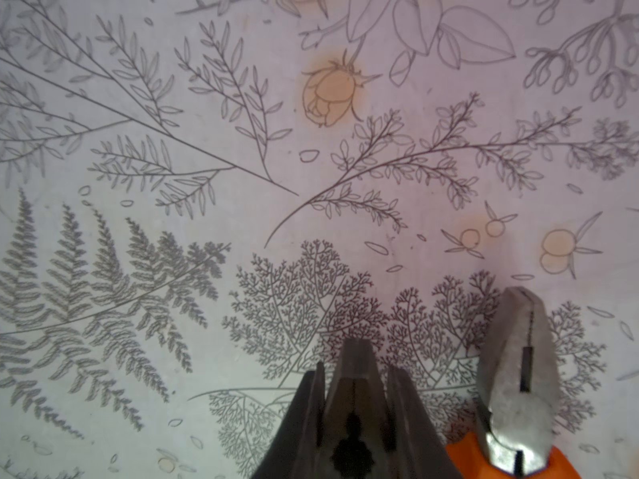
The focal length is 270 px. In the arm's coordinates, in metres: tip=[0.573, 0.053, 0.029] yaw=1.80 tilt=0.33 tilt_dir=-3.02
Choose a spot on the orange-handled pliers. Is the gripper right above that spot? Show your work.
Orange-handled pliers: pixel (509, 448)
Going straight down, the gripper lands at: (354, 388)
Error right in the picture ≈ 0.052 m
Error up in the picture ≈ -0.015 m
Picture right, in the arm's axes = (cos(yaw), sin(yaw)) = (cos(1.80), sin(1.80)) = (-0.227, 0.974)
Picture up, in the arm's axes = (-sin(yaw), cos(yaw)) = (-0.974, -0.227)
Move = error right × picture right + error up × picture up = 0.052 × (-0.227, 0.974) + (-0.015) × (-0.974, -0.227) = (0.003, 0.054) m
New position = tip + move = (0.573, 0.053) + (0.003, 0.054) = (0.576, 0.107) m
Length of the move = √(0.003² + 0.054²) = 0.054 m
Lined up (within 0.02 m)? 0.054 ≥ 0.02, so no
